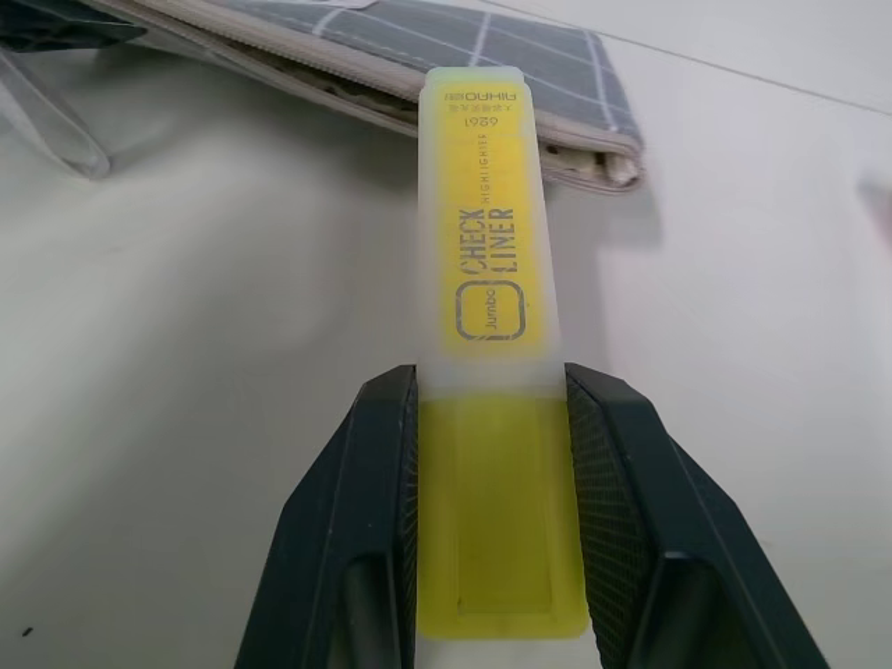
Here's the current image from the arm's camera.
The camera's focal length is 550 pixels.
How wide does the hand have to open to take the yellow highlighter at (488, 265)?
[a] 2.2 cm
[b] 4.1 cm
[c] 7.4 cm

a

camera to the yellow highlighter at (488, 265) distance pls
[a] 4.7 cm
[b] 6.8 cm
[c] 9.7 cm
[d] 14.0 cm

c

